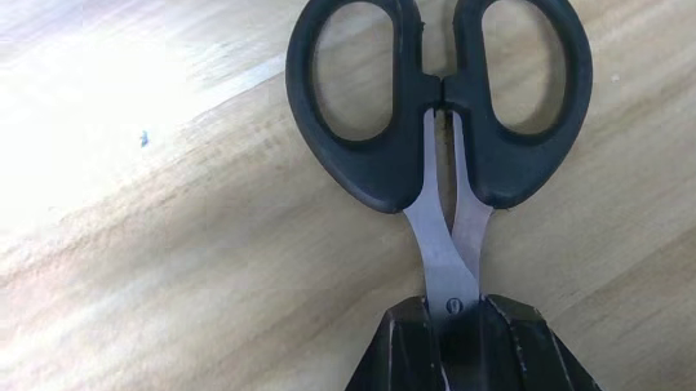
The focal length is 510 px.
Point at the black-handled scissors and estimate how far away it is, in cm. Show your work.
Pixel: (385, 170)
Opposite edges: (347, 189), (584, 33)
Apparent size = √((584 - 347)² + (189 - 33)²) = 284 px
Physical size ≈ 6.5 cm
Distance from the camera = focal length × physical size / apparent size = 510 × 6.5 / 284 = 11.7 cm
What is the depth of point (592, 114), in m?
0.118
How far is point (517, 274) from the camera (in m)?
0.113
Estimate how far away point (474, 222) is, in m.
0.109
